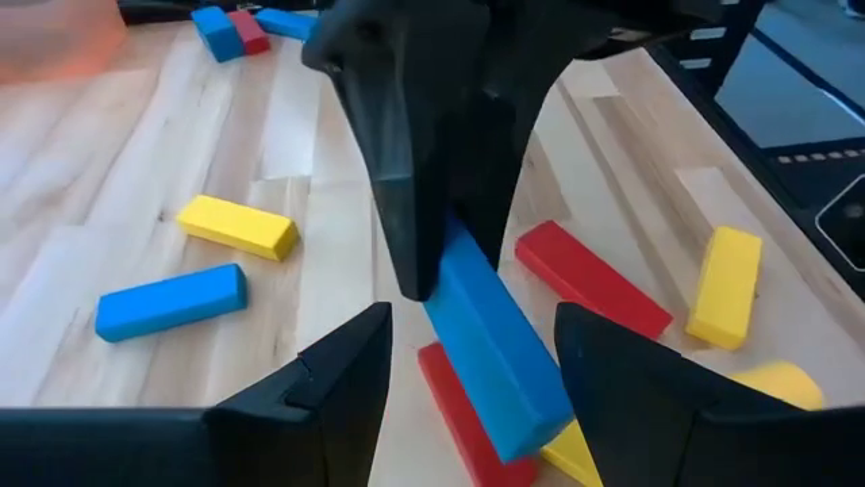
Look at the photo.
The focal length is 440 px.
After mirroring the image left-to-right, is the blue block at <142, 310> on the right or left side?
right
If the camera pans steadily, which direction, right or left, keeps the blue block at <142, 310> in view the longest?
left
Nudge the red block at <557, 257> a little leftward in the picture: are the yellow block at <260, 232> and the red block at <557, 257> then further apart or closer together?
closer together
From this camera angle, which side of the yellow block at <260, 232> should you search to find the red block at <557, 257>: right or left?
right
